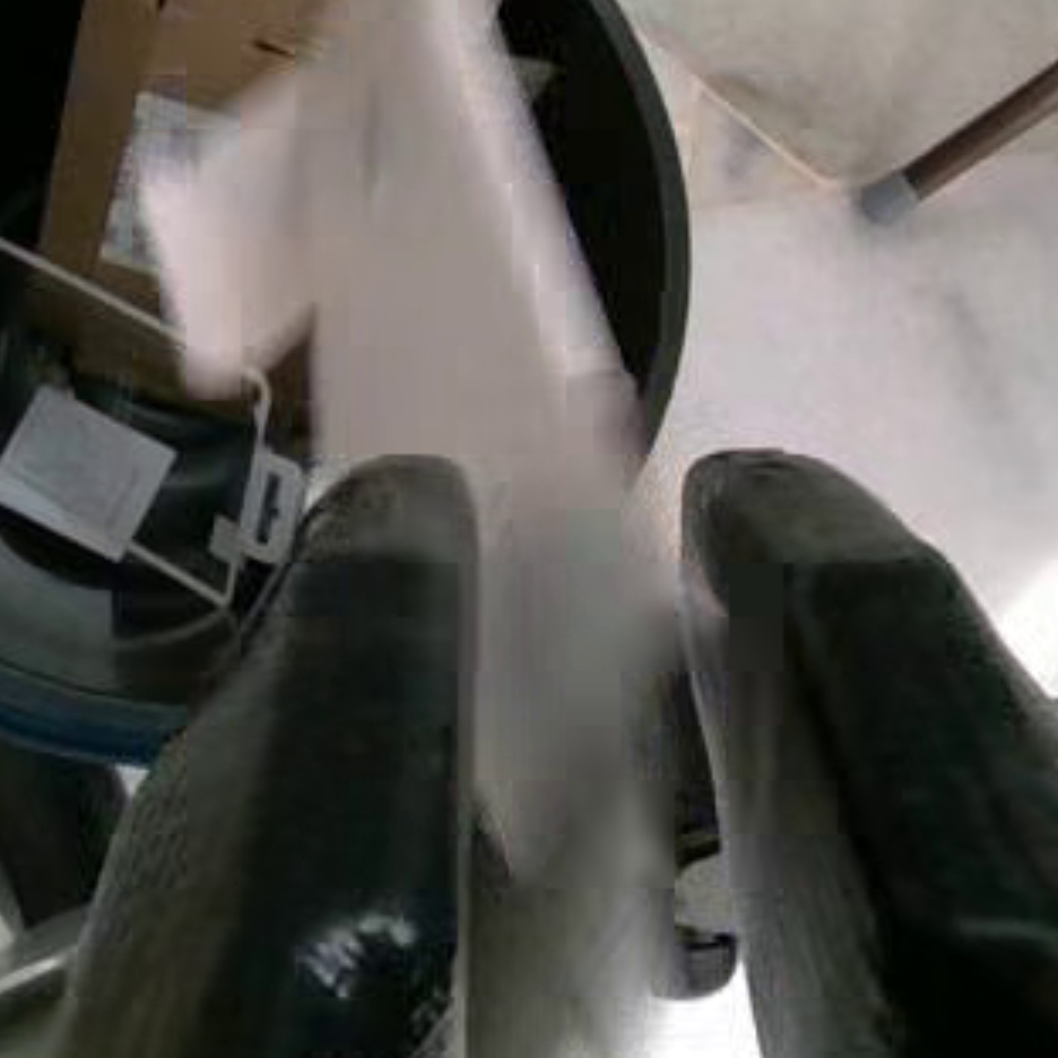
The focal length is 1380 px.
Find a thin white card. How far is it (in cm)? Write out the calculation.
Location: (76, 469)
Edge pixels: (13, 438), (148, 509)
Size in the image = √((148 − 13)² + (509 − 438)²) = 153 px
Physical size ≈ 6.8 cm
Distance from the camera = focal length × physical size ÷ size in the image = 1380 × 6.8 ÷ 153 = 61.3 cm
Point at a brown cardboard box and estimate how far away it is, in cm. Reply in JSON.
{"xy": [205, 1], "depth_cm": 45.3}
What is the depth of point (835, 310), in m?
0.76
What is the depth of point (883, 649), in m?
0.07
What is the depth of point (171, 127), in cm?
49.4
